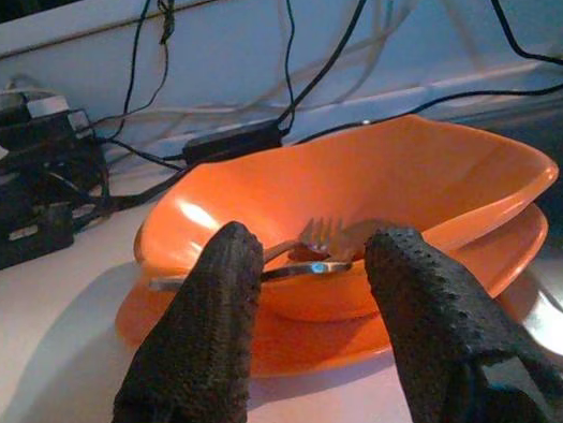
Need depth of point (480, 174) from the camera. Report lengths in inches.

Looks like 8.8 in.

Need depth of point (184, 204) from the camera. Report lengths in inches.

The camera is 10.5 in from point (184, 204).

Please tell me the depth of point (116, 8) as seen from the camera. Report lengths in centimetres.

It's about 56.5 cm away.

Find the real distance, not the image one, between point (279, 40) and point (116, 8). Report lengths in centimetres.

approx 21.7 cm

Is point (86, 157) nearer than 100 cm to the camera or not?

Yes.

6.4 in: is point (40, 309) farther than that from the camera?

Yes.

